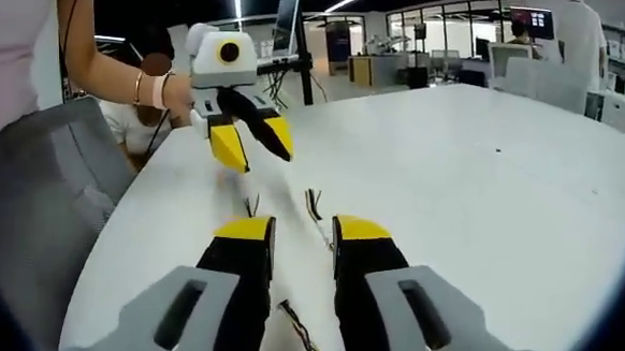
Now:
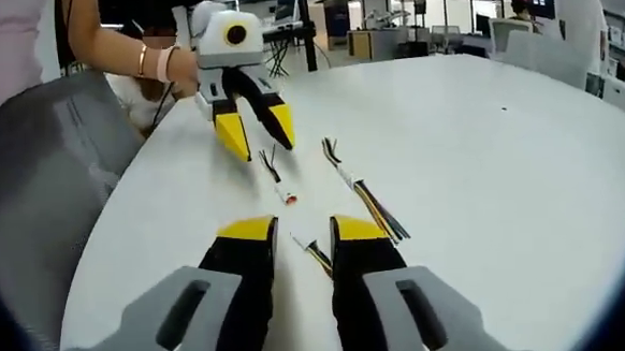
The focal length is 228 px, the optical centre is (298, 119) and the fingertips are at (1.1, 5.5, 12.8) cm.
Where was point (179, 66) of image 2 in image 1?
[175, 91]
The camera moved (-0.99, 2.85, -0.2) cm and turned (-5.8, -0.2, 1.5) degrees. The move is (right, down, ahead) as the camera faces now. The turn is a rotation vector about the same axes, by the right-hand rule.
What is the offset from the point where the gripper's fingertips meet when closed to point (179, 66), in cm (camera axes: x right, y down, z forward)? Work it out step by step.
Same point in image 1: (175, 91)
Lens distortion: too large to triangulate
Depth ≈ 27.3 cm
Right of the camera ≈ -16.2 cm
Down from the camera ≈ -7.3 cm
From the fingertips = (right, down, depth) - fingertips = (-16.2, -7.3, 27.3) - (1.1, 5.5, 12.8) = (-17.3, -12.8, 14.5) cm
Between the fingers? no
